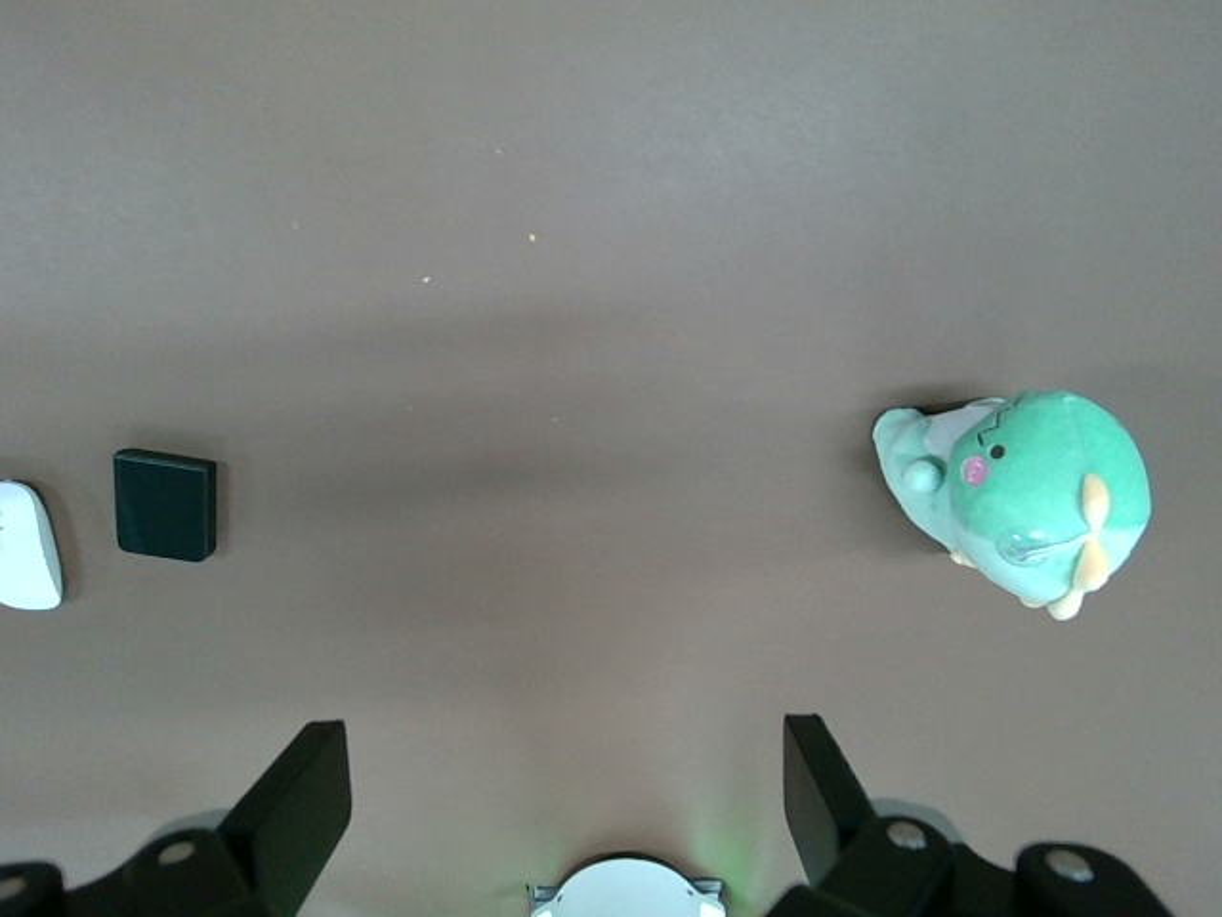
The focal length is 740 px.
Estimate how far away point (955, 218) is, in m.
0.517
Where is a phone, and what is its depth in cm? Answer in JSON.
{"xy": [165, 505], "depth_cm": 57.6}
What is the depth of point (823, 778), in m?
0.123
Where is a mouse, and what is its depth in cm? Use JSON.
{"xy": [25, 543], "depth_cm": 58.9}
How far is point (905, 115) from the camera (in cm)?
49.7
